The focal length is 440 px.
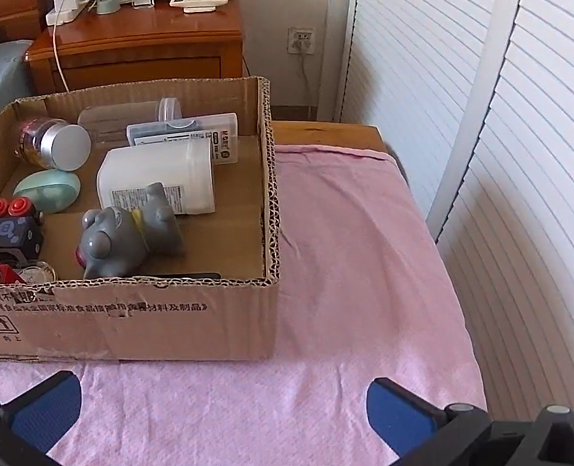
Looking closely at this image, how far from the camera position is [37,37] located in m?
0.919

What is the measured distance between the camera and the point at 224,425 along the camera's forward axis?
237 millimetres

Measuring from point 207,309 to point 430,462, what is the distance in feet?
0.544

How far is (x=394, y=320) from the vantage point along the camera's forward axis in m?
0.298

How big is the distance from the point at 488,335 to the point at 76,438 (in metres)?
0.528

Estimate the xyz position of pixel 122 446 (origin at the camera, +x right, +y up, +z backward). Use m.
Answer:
(-0.092, -0.122, -0.220)

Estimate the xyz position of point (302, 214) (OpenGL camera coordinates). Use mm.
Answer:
(13, 16, -370)

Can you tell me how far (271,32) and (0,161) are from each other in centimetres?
109.0

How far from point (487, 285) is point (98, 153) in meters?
0.509

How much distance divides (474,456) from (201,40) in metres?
0.924

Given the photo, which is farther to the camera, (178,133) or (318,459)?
(178,133)

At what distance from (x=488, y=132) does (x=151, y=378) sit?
517mm

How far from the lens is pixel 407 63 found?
0.869m

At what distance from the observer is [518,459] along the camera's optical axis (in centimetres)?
6.4

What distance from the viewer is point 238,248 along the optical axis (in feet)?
1.016

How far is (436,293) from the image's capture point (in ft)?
1.042

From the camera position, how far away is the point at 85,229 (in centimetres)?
27.3

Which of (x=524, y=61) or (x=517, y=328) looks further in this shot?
(x=517, y=328)

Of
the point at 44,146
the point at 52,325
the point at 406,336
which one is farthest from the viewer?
the point at 44,146

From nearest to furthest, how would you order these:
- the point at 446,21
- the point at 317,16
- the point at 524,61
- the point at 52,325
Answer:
1. the point at 52,325
2. the point at 524,61
3. the point at 446,21
4. the point at 317,16

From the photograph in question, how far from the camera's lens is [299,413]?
24.6 cm

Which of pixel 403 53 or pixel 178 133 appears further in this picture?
pixel 403 53

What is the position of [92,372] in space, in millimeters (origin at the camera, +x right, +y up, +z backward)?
(-121, -88, -251)
